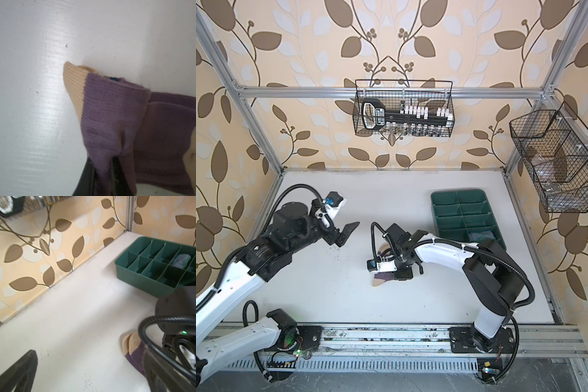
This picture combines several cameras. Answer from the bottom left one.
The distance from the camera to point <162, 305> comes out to 7.5 inches.
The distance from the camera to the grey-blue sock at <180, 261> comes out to 17.7 inches.
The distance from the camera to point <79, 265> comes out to 26.1 inches.
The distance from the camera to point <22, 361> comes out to 2.9 inches.
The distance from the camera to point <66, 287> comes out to 21.7 inches.
